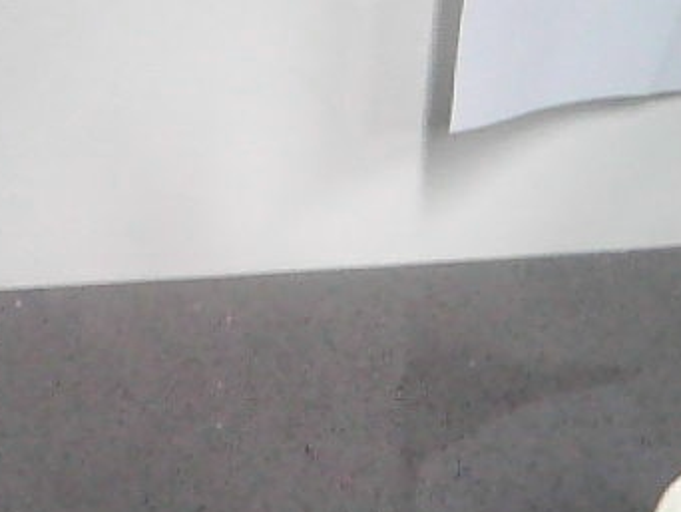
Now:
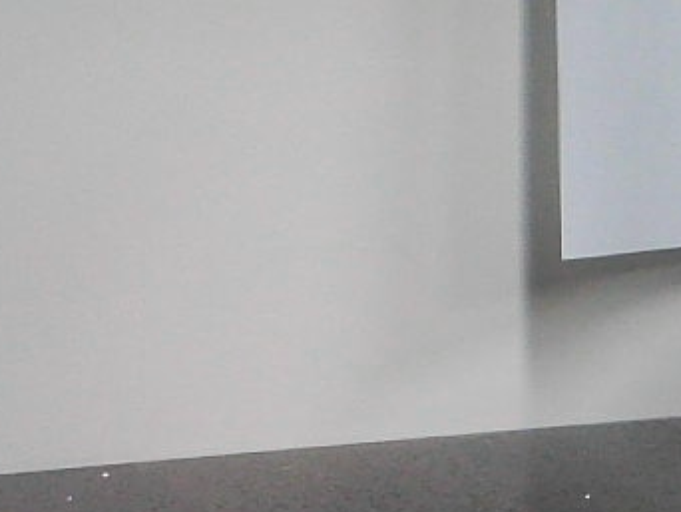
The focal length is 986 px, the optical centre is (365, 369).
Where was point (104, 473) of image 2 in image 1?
[17, 301]
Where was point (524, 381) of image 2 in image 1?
[429, 220]
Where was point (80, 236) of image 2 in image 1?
out of view
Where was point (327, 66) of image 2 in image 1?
out of view
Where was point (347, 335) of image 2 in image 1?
[258, 174]
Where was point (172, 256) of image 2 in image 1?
[76, 90]
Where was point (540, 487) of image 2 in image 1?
[432, 346]
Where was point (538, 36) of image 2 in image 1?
out of view
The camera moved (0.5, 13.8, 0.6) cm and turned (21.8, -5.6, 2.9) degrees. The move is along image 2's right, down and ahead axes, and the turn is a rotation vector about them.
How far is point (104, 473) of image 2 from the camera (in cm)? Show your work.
In image 1: (17, 301)
Lens distortion: small
Corrected for the turn = (17, 301) rotated by (-21.8, 5.6, -2.9) degrees = (115, 699)
Parallax in y = 699 - 473 = 226 px
Pixels from centre = 699 - 369 = 330 px
Depth = (focal length * move down - pixels from centre * move ahead) / parallax = (986 * 13.8 - 330 * 0.6) / 226 = (13606.8 - 198) / 226 = 13408.8 / 226 = 59.3 cm
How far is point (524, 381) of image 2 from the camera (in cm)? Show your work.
In image 1: (429, 220)
Lens distortion: small
Corrected for the turn = (429, 220) rotated by (-21.8, 5.6, -2.9) degrees = (531, 595)
Parallax in y = 595 - 381 = 214 px
Pixels from centre = 595 - 369 = 226 px
Depth = (focal length * move down - pixels from centre * move ahead) / parallax = (986 * 13.8 - 226 * 0.6) / 214 = (13606.8 - 135.6) / 214 = 13471.2 / 214 = 62.9 cm
